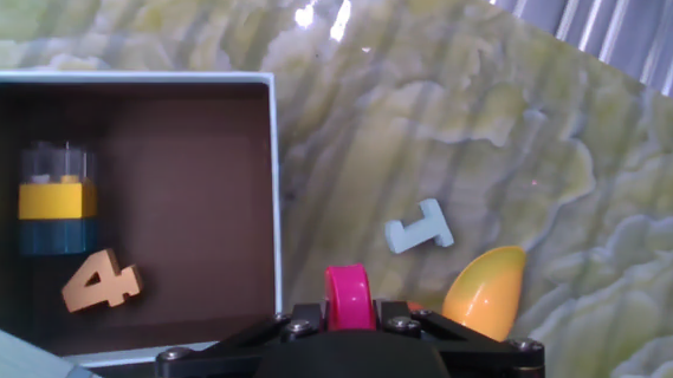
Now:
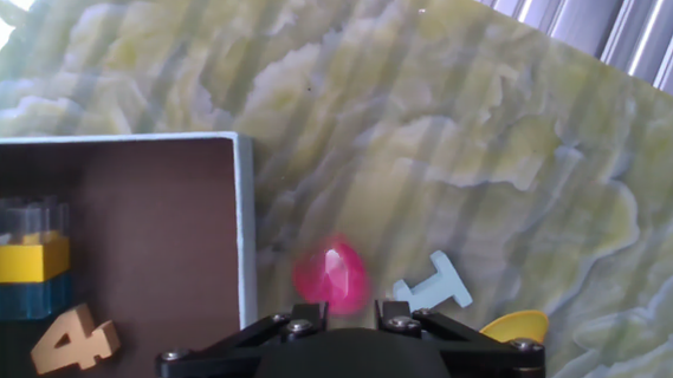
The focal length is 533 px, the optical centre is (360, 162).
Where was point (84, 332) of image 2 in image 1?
[114, 271]
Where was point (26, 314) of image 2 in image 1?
[64, 249]
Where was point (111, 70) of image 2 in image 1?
[139, 33]
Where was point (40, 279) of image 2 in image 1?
[79, 215]
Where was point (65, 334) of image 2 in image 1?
[95, 273]
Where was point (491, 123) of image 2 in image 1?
[471, 89]
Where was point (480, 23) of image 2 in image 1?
[459, 3]
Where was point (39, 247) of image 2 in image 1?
[78, 185]
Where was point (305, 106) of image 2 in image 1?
[313, 71]
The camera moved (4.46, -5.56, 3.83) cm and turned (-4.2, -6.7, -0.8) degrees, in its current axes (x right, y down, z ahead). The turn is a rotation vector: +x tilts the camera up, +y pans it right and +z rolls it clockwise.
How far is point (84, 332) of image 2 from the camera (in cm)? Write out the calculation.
Match in image 1: (114, 271)
Lens distortion: small
Corrected for the turn = (114, 271) rotated by (4.2, 6.7, 0.8) degrees = (187, 224)
Parallax in y = 224 − 332 = -108 px
Pixels from centre = 224 − 162 = 62 px
Depth = (focal length × move down − pixels from centre × move ahead) ÷ parallax = (533 × (-5.56) − 62 × 3.83) ÷ (-108) = (-2963.48 − 237.46) ÷ (-108) = -3200.94 ÷ (-108) = 29.6 cm
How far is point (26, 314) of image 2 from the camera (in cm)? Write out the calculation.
Match in image 1: (64, 249)
Lens distortion: small
Corrected for the turn = (64, 249) rotated by (4.2, 6.7, 0.8) degrees = (142, 202)
Parallax in x = 142 − 26 = 116 px
Pixels from centre = 142 − 360 = -218 px
Depth = (focal length × move right − pixels from centre × move ahead) ÷ parallax = (533 × 4.46 − (-218) × 3.83) ÷ 116 = (2377.18 − (-834.94)) ÷ 116 = 3212.12 ÷ 116 = 27.7 cm
